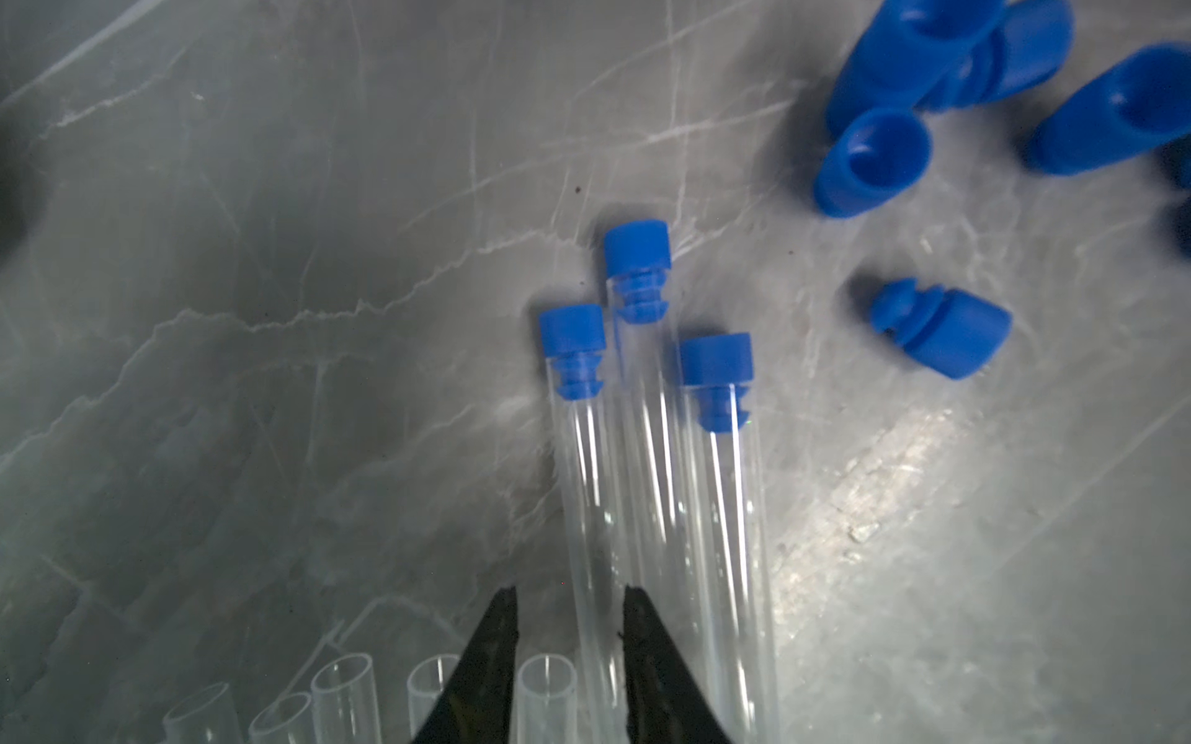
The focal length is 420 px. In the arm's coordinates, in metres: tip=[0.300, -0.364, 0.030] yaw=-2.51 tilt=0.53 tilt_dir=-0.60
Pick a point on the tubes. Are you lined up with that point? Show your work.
Tubes: pixel (649, 463)
Spot straight below the gripper: (593, 578)
Error right in the image ≈ 0.015 m
Error up in the image ≈ 0.029 m
Image right, in the arm's axes = (cos(yaw), sin(yaw)) = (cos(-2.51), sin(-2.51)) = (-0.807, -0.590)
Image up, in the arm's axes = (-sin(yaw), cos(yaw)) = (0.590, -0.807)
Move = error right × image right + error up × image up = 0.015 × (-0.807, -0.590) + 0.029 × (0.590, -0.807) = (0.005, -0.032) m
Target = tip + move = (0.300, -0.364) + (0.005, -0.032) = (0.305, -0.396) m
Length of the move = √(0.005² + (-0.032)²) = 0.032 m
Lined up (within 0.02 m)? 0.032 ≥ 0.02, so no
